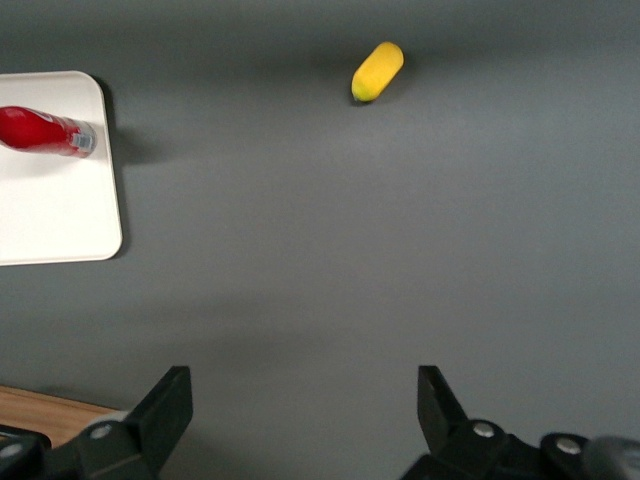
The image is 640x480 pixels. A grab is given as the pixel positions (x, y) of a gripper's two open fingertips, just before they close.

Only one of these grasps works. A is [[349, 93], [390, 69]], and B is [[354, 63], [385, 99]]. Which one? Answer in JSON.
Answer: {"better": "B", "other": "finger_hits_object"}

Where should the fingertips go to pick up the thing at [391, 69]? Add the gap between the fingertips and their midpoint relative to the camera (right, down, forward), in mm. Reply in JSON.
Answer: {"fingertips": [[357, 59], [393, 89]], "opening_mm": 63, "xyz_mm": [70, -228, 528]}

